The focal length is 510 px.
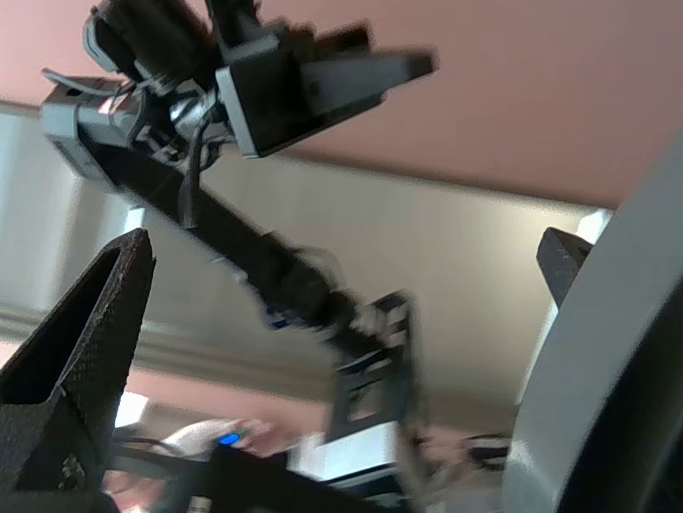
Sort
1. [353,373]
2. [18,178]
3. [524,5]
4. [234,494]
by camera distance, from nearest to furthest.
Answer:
[234,494]
[524,5]
[353,373]
[18,178]

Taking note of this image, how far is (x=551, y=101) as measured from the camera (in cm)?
67.1

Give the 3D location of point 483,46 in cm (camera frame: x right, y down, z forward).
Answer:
(16.9, -25.3, 62.9)

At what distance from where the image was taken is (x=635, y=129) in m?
0.688

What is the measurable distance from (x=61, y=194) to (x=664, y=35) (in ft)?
3.852

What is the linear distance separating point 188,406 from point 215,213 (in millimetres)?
938

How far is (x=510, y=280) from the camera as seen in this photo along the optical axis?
130.8cm

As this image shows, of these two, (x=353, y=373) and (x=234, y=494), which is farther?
(x=353, y=373)

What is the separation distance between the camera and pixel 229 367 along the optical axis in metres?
1.280

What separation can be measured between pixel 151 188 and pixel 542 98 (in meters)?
0.492

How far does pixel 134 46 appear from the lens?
13.29 inches

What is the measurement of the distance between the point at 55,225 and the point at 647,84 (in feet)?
3.928

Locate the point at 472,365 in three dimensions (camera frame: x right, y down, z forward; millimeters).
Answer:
(359, 301, 1443)

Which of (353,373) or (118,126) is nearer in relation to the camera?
(118,126)

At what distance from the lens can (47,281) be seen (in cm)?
122.3

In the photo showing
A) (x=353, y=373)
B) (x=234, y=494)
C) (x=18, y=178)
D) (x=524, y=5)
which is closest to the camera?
(x=234, y=494)

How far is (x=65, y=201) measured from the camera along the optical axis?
117.3 centimetres

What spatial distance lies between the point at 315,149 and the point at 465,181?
22.5 centimetres

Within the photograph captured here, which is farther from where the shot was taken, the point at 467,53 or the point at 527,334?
the point at 527,334

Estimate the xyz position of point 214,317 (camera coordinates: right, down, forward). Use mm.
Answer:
(-330, 155, 1299)

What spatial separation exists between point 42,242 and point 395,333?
93.2cm

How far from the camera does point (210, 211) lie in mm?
545

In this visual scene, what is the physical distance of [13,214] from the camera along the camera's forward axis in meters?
1.170
